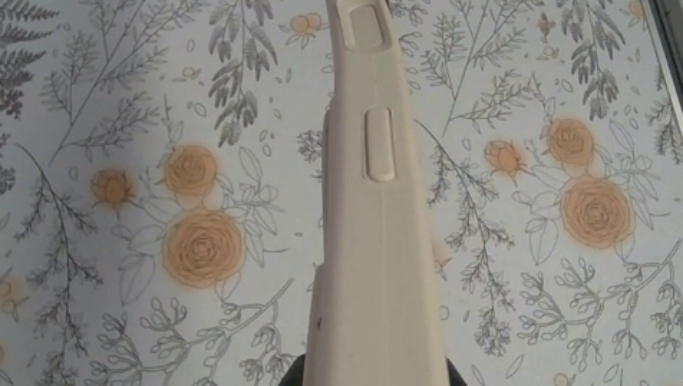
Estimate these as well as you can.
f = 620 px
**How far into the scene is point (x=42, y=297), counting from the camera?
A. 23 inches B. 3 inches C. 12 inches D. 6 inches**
C.

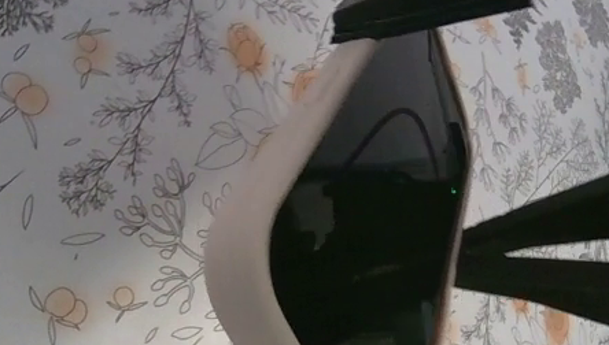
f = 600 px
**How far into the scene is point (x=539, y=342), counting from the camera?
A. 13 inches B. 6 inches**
A.

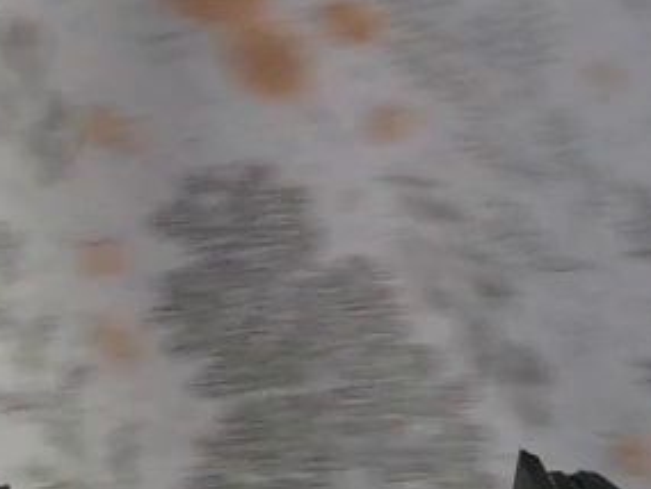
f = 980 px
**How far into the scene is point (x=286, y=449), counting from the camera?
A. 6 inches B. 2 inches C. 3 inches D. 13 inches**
D.

